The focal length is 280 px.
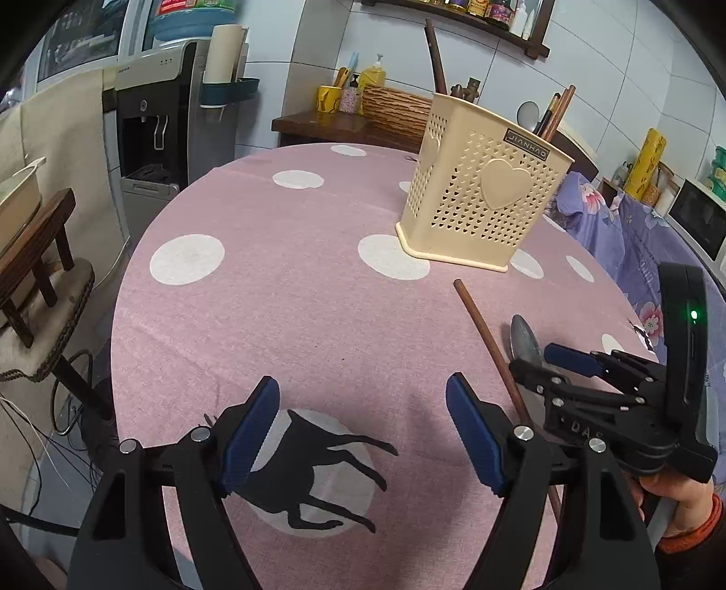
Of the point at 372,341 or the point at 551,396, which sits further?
the point at 372,341

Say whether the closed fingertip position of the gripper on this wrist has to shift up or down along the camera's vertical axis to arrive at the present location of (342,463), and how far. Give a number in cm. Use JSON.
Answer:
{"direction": "down", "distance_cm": 4.5}

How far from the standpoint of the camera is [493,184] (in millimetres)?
206

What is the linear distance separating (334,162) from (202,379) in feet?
1.290

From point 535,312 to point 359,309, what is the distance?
7.46 inches

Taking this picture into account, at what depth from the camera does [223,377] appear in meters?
0.140

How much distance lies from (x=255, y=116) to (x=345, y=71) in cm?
41.3

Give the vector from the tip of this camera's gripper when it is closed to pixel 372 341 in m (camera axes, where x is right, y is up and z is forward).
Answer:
(0.006, 0.010, 0.052)

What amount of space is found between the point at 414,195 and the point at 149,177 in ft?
2.710

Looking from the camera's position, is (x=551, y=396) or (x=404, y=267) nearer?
(x=551, y=396)

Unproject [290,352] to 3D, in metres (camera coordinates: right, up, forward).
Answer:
(-0.044, -0.029, 0.163)

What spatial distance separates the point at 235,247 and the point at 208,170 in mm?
686

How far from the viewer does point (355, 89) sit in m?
0.775

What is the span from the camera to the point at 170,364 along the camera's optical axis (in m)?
0.135

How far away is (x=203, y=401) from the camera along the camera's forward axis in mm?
127

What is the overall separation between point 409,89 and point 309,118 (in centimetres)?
47.4

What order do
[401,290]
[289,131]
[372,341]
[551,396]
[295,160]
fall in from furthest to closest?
[289,131], [295,160], [401,290], [372,341], [551,396]

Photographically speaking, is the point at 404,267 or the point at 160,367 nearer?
the point at 160,367

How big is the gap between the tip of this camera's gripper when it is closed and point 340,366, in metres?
0.037

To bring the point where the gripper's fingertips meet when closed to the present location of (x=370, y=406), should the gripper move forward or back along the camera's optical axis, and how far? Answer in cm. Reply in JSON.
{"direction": "forward", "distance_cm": 2.0}

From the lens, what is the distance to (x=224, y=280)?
19.0cm

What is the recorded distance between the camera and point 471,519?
109 millimetres

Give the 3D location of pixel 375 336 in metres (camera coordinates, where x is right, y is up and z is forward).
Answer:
(0.008, -0.022, 0.185)

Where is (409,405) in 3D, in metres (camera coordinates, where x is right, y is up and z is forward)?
(0.027, -0.059, 0.155)

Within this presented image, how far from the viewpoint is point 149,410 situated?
0.112m

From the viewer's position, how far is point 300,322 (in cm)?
18.0

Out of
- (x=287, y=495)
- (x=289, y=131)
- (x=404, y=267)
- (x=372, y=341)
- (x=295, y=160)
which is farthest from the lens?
(x=289, y=131)
